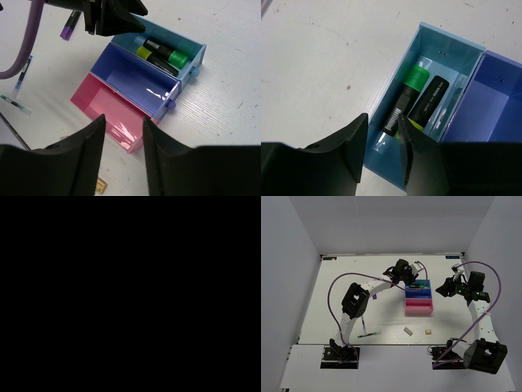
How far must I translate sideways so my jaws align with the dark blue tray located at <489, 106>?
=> right: 146 mm
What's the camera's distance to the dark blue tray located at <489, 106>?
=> 221 mm
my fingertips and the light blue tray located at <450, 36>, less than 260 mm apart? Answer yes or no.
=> yes
